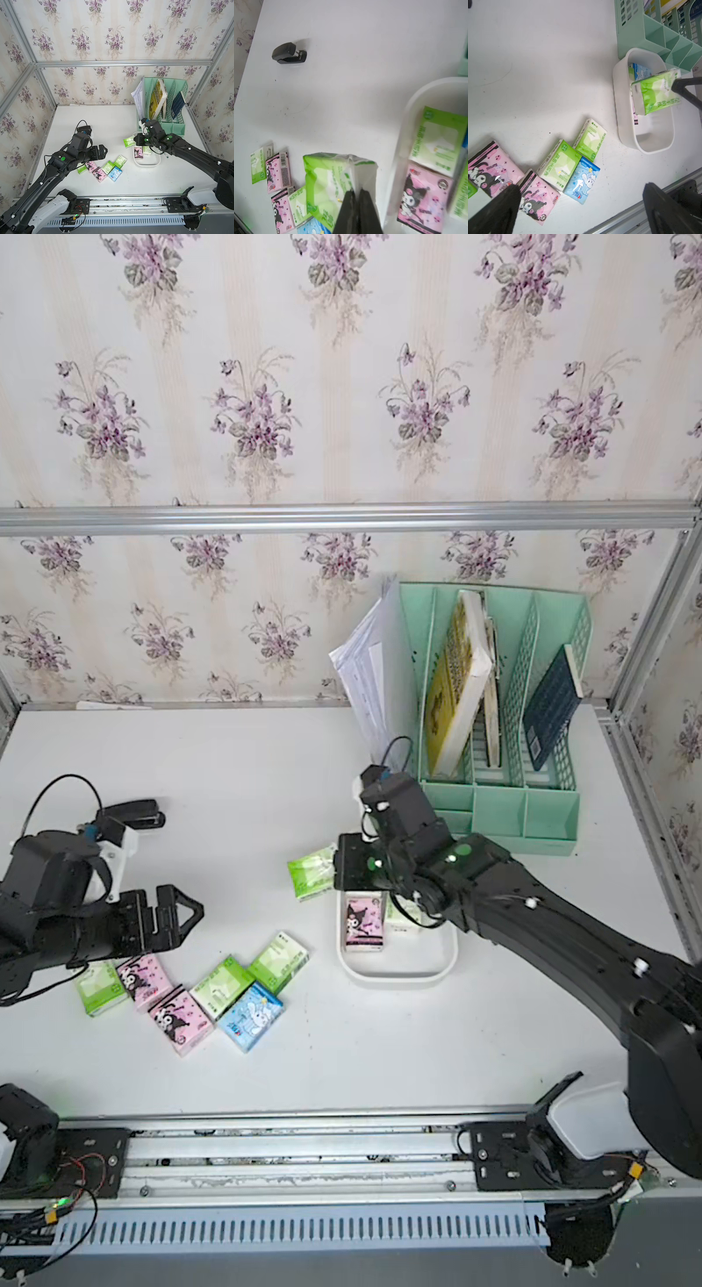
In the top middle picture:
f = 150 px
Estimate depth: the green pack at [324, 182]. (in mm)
115 mm
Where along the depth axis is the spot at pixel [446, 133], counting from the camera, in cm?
18.0 cm
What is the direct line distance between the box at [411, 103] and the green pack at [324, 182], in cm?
13.0 cm
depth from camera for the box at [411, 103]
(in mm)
179 mm
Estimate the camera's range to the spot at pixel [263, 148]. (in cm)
36.5 cm
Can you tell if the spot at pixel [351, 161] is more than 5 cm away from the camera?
yes
